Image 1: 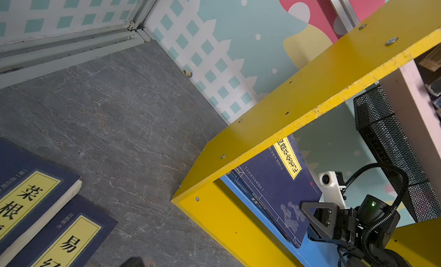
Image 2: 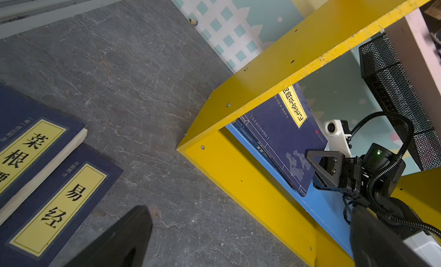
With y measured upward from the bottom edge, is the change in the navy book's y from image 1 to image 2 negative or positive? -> positive
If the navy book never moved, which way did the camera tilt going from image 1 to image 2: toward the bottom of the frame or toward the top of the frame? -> toward the bottom of the frame
